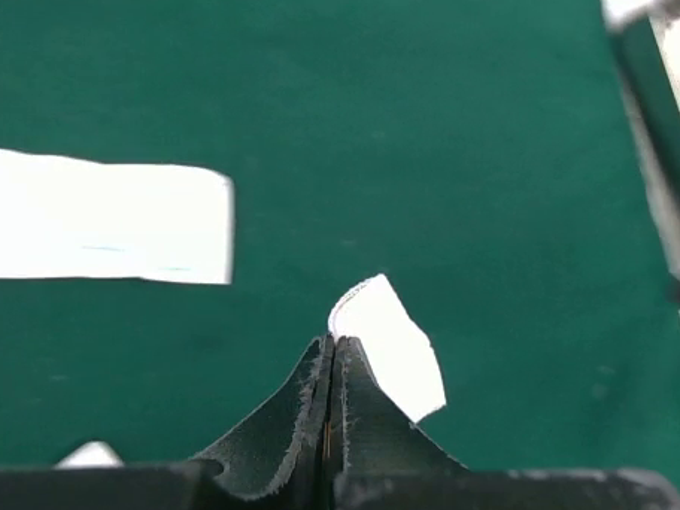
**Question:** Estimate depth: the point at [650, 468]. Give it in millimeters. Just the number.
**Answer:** 378

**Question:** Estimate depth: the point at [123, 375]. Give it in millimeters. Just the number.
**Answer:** 252

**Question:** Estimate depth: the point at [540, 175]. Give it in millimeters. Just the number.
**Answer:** 372

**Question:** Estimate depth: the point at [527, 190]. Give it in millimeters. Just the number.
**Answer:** 366

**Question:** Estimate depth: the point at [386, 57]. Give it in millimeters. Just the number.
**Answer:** 331

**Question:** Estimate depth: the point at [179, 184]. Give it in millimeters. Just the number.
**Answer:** 271

